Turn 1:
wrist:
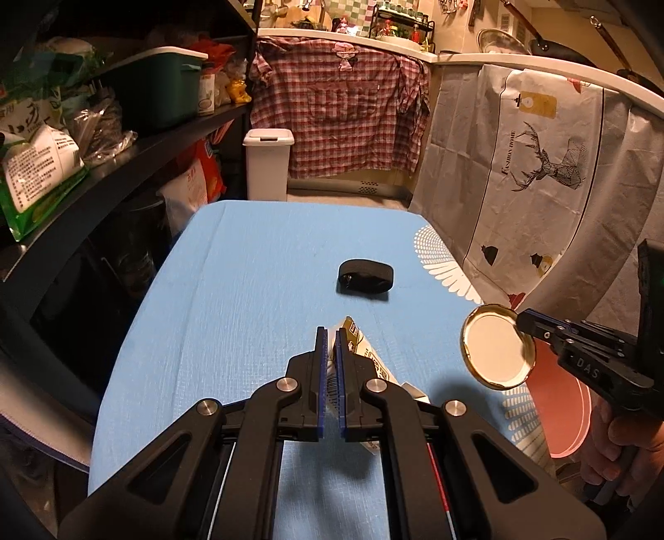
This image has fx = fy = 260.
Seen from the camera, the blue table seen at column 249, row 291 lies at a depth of 29.6 centimeters.
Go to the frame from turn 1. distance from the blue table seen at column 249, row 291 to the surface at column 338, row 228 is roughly 20.2 centimeters
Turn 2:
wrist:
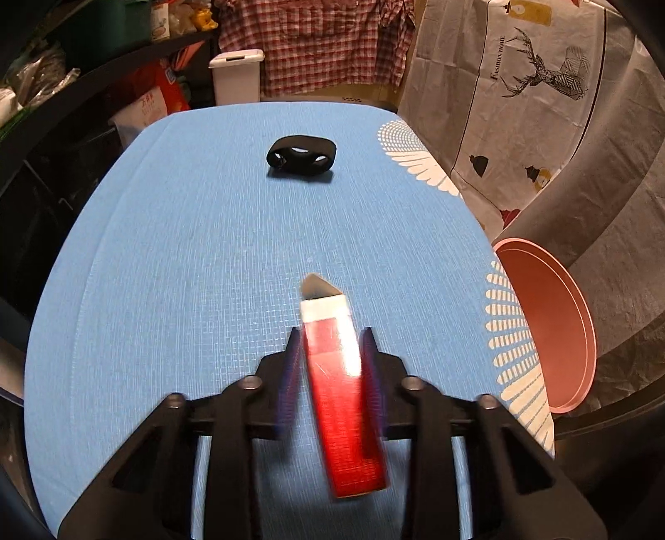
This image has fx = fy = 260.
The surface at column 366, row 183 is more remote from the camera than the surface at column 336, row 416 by 14.6 centimeters.
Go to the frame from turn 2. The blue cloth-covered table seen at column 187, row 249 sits 18.1 centimeters from the camera.
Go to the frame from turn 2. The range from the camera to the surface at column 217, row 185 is 22.7 centimeters.
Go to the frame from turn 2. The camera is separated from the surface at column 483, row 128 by 47.6 centimeters.
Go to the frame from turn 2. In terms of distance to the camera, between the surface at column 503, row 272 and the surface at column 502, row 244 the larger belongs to the surface at column 502, row 244.
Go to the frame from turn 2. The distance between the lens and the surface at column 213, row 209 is 20.8 centimeters.
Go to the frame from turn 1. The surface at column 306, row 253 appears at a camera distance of 37.0 centimeters.
